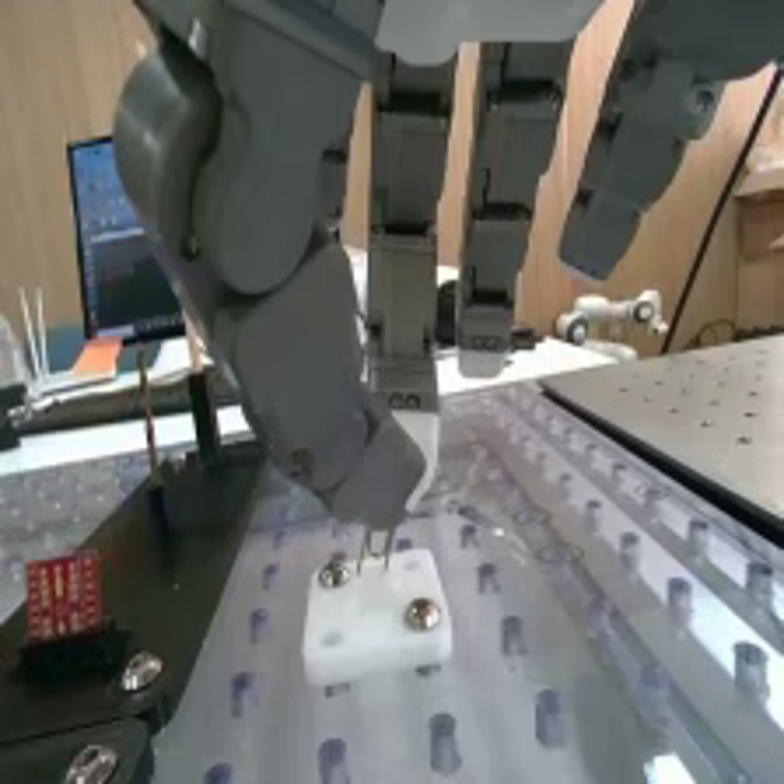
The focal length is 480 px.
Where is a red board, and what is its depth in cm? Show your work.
Position in the image: (64, 596)
Edges: (29, 598), (99, 598)
Apparent span = 99 − 29 = 70 px
Real span ≈ 1.9 cm
Depth = focal length × real span / apparent span = 480 × 1.9 / 70 = 13.0 cm
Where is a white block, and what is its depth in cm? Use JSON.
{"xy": [376, 635], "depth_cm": 12.7}
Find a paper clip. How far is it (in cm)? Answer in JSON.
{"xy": [376, 547], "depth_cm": 16.8}
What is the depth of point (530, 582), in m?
0.149
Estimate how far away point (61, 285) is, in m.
2.507
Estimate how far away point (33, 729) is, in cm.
11.2
